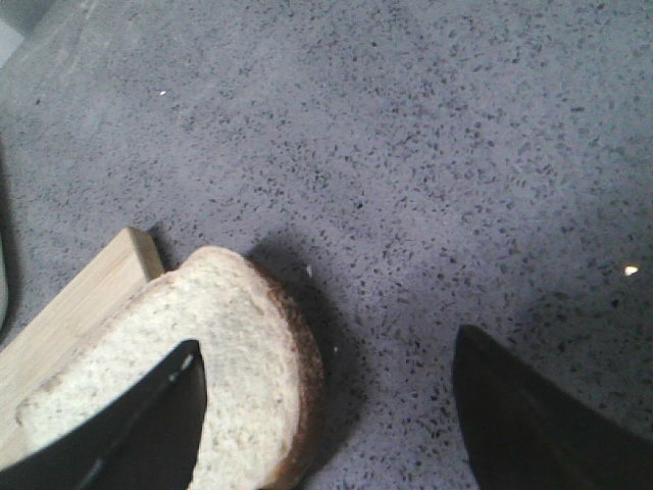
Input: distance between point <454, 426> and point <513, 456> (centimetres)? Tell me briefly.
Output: Just about 8.8 cm.
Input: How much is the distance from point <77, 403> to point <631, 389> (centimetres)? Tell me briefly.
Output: Estimated: 20.8 cm.
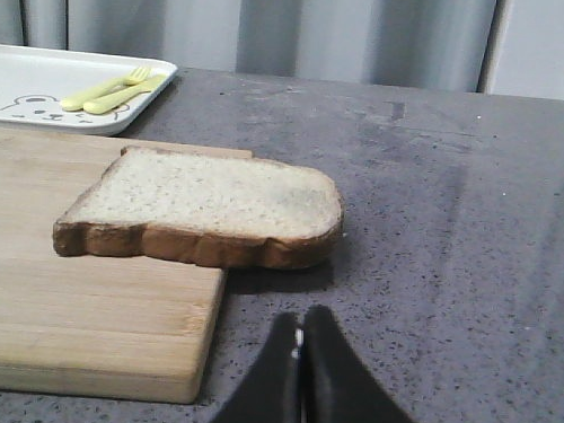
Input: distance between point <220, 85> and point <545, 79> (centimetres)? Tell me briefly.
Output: Just about 42.2 cm.
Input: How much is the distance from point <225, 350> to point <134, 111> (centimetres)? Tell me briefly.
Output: Estimated: 30.7 cm.
